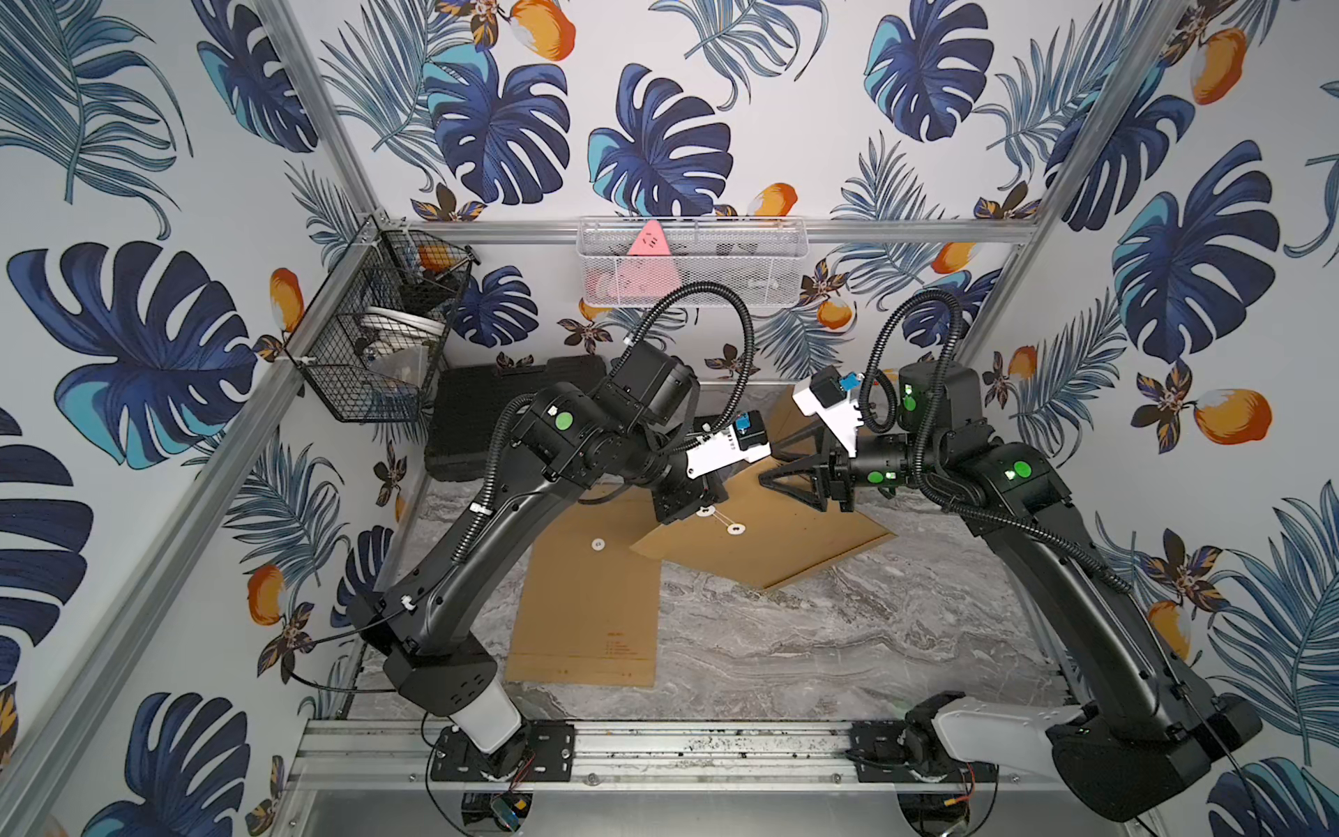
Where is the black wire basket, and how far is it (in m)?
(362, 353), 0.858 m
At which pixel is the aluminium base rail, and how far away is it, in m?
(649, 754), 0.773 m
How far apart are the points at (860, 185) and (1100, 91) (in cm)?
35.4
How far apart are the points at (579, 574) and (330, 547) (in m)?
0.404
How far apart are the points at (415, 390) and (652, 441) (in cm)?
43.0
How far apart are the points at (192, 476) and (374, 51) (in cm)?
63.5
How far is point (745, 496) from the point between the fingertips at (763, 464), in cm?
4.7
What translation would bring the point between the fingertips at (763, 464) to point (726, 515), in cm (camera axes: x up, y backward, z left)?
-6.8, -4.4, 4.0
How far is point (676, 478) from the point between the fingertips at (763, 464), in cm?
13.2
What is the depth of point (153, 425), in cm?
54.5
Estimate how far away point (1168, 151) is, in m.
0.716
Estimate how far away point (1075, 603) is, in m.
0.420
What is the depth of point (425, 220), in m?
0.952
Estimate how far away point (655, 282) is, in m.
0.899
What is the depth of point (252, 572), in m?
0.678
